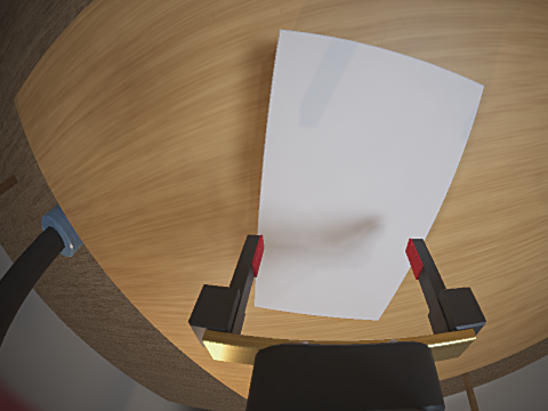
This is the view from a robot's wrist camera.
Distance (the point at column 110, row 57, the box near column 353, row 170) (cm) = 26.4
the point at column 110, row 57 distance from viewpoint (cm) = 20.0
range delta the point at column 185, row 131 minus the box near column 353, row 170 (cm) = 6.6
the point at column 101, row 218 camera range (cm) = 31.9
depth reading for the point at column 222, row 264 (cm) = 32.1
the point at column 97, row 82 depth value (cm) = 21.6
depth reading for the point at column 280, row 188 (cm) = 18.4
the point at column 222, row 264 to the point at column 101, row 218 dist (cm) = 19.5
